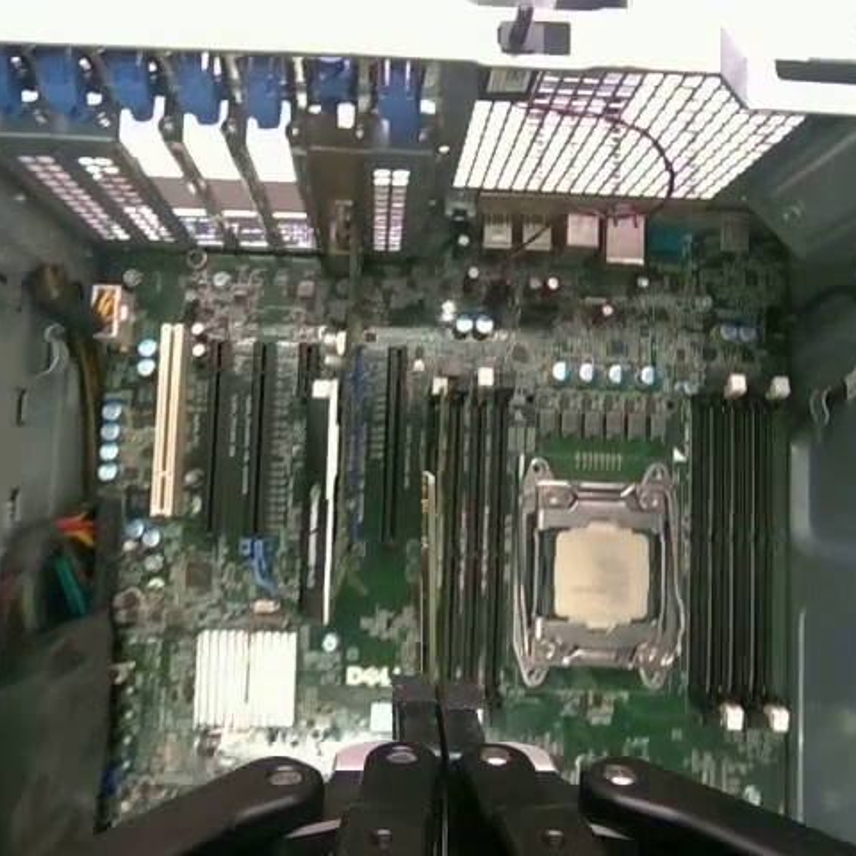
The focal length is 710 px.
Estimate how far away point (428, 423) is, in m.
0.330
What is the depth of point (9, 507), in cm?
26.6
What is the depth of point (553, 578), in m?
0.321
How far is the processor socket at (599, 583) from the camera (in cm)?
32.4
